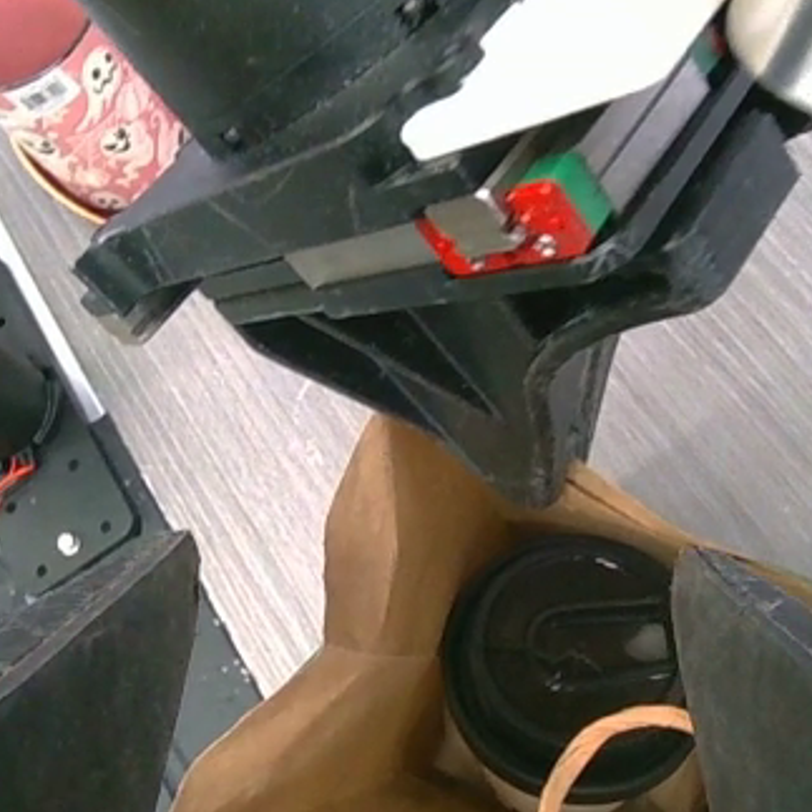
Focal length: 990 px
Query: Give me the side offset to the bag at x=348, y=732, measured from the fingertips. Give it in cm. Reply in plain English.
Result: 2.5 cm to the left, more or less.
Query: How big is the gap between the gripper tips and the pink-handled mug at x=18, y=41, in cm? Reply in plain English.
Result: About 41.3 cm.
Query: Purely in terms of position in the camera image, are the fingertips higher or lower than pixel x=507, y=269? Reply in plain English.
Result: The fingertips are lower in the camera image.
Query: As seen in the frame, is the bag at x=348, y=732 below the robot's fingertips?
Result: Yes.
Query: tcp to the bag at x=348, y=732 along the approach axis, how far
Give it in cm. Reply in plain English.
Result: 3.3 cm from the fingertips.
